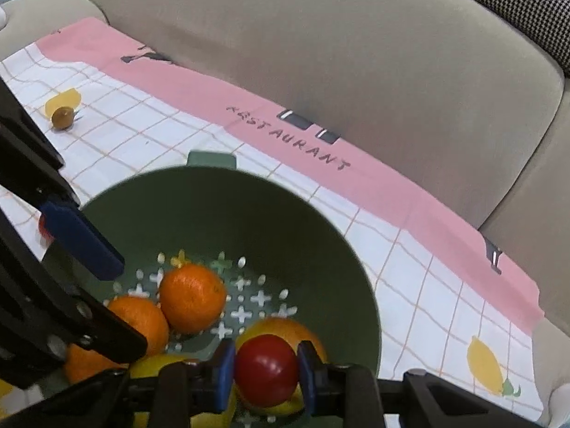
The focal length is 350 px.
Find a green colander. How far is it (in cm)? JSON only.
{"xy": [281, 260], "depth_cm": 25.5}
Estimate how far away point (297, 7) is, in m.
0.38
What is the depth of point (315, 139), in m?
0.41
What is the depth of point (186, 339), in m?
0.24
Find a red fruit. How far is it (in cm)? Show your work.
Location: (266, 365)
Edge pixels: (266, 334), (266, 407)
Span in pixels = 407 - 334 = 73 px
True span: about 3.0 cm
Distance = focal length * true span / span in pixels = 350 * 3.0 / 73 = 14.4 cm
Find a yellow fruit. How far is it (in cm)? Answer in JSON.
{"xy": [222, 424], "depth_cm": 16.4}
